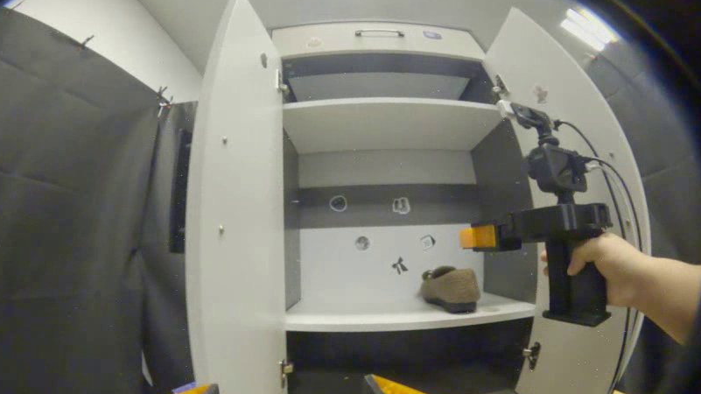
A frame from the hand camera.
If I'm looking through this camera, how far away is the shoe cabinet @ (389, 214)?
0.72 metres.
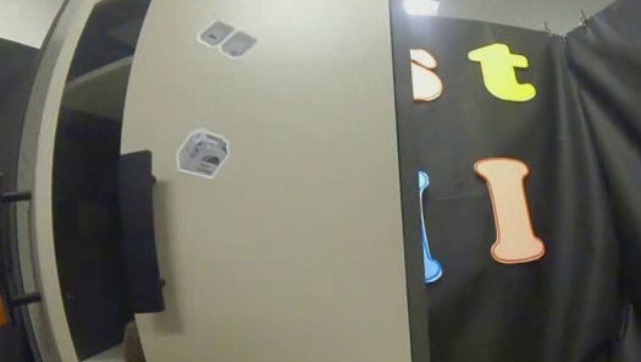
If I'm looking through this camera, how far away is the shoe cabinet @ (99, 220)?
0.58 metres.
